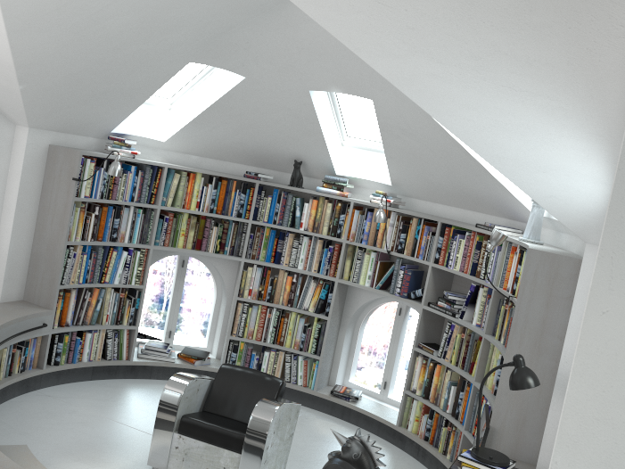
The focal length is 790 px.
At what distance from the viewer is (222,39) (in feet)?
19.6

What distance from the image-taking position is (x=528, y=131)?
12.4ft

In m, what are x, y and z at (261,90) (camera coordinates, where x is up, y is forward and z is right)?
(1.24, 6.75, -0.44)

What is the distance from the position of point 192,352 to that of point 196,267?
1765 cm

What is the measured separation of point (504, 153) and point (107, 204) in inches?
157

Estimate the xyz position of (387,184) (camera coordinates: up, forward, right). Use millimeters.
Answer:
(481, 7549, 711)

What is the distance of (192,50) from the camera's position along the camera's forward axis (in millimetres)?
5971

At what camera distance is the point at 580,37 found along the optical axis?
3.00 metres

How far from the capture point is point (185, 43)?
19.0 ft

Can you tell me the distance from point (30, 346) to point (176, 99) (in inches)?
101

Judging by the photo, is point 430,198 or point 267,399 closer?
point 267,399

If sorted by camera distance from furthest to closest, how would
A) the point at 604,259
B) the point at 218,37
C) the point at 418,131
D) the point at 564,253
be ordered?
1. the point at 418,131
2. the point at 218,37
3. the point at 564,253
4. the point at 604,259

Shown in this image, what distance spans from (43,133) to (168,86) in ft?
49.0

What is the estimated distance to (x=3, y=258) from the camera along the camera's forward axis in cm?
645

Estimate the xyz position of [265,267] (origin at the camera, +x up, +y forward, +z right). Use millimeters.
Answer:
(-316, 7679, -461)

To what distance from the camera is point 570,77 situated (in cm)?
326

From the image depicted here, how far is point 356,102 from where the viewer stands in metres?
20.8

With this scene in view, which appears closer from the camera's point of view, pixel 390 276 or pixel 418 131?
pixel 418 131

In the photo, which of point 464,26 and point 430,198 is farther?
point 430,198

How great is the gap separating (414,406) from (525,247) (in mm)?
2097

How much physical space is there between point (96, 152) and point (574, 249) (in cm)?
405

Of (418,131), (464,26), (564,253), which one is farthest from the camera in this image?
(418,131)

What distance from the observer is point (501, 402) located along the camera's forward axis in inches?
207
